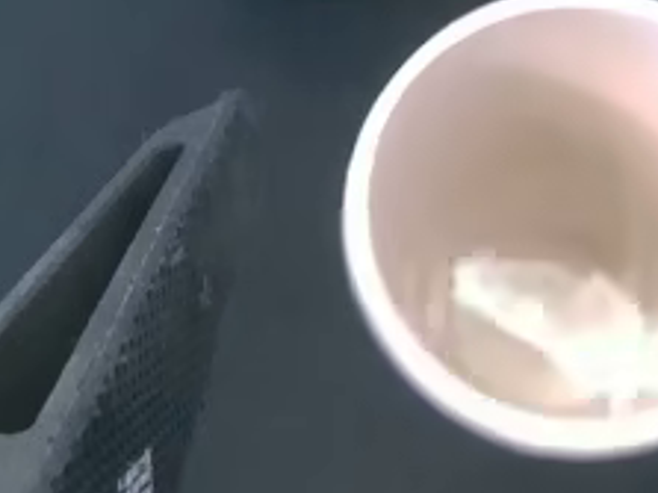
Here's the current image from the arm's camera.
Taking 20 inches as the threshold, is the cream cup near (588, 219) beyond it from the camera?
No.

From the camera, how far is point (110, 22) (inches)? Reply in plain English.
It's roughly 11.5 inches from the lens.

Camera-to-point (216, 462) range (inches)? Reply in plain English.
Maybe 10.0 inches.

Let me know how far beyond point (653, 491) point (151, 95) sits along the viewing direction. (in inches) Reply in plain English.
I'd say 1.9 inches.

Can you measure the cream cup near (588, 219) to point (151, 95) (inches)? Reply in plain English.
They're about 5.1 inches apart.

